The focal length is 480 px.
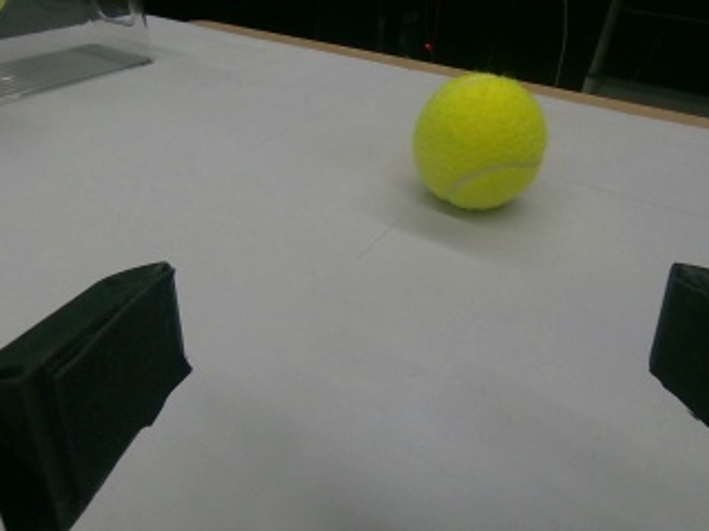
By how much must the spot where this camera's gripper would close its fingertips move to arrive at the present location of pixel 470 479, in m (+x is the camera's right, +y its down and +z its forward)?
(0.020, 0.056, 0.027)

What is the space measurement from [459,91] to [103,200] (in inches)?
7.48

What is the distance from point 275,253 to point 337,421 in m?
0.094

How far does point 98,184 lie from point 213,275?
0.111 meters

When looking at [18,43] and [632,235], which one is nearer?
[632,235]

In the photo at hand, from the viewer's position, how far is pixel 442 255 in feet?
0.735

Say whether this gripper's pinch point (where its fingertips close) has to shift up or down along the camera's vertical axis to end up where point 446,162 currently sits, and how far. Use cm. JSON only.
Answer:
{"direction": "up", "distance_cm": 5.5}

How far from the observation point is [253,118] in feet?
1.151

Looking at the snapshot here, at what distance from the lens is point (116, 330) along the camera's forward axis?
70 millimetres

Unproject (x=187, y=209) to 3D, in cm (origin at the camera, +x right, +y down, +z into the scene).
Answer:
(-8.6, -2.9, 25.3)

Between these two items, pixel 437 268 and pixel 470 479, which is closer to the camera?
pixel 470 479

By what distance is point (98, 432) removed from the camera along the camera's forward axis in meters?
0.067

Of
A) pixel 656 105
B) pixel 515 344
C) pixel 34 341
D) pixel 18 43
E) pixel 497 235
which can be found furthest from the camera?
pixel 656 105

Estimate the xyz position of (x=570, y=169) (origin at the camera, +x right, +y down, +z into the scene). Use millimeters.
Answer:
(137, -61, 298)

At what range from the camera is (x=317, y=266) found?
21.7cm

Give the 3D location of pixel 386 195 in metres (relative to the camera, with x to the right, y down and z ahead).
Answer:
(0.018, -0.039, 0.267)

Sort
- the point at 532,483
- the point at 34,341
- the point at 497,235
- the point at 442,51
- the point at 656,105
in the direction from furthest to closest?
the point at 442,51
the point at 656,105
the point at 497,235
the point at 532,483
the point at 34,341

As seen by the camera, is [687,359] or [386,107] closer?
[687,359]

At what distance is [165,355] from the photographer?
83mm

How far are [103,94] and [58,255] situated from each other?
8.62 inches

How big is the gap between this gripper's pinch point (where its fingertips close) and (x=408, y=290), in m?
0.093

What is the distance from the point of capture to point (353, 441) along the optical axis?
14.8cm

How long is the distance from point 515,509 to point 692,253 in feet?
0.566

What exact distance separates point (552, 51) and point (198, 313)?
161.4 cm

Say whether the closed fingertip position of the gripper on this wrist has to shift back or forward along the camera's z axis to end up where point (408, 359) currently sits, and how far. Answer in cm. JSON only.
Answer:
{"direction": "forward", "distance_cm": 6.2}

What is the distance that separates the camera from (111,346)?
2.73 inches

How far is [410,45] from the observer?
1.839 meters
